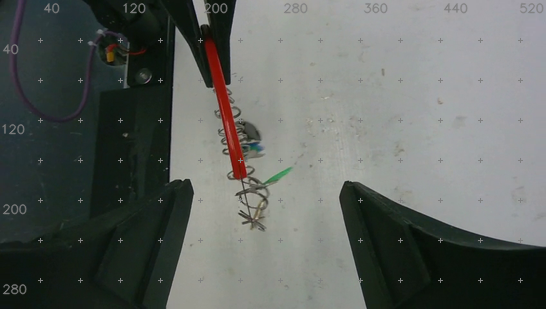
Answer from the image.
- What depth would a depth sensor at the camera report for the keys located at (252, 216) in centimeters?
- 41.1 cm
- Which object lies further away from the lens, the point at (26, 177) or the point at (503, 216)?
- The point at (26, 177)
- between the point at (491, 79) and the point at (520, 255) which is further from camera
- The point at (491, 79)
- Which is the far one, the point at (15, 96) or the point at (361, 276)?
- The point at (15, 96)
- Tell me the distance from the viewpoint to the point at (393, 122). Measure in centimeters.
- 41.1 cm
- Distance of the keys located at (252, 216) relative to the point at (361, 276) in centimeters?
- 30.3 cm
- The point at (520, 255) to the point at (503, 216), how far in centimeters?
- 41.9 cm
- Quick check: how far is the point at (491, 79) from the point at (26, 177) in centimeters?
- 76.8 cm
